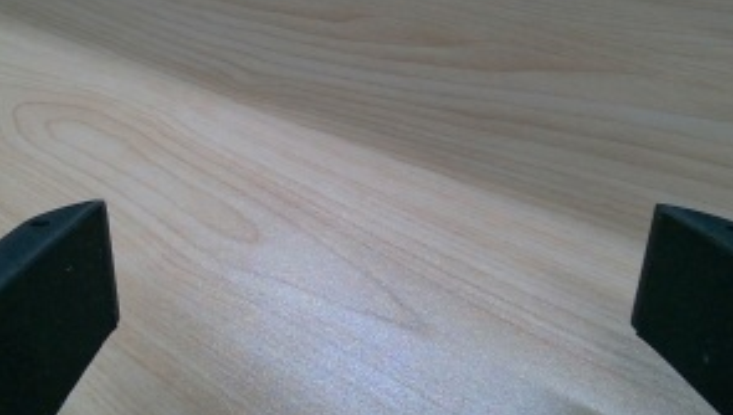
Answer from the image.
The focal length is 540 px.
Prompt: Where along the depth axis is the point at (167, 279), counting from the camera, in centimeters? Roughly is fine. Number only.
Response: 19

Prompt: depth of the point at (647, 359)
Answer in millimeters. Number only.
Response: 167

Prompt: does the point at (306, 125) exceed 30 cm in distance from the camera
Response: No.

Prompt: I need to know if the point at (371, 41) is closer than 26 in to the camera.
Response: Yes.

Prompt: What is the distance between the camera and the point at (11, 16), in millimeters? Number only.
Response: 367

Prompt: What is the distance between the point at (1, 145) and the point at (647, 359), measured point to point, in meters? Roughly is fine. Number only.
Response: 0.29

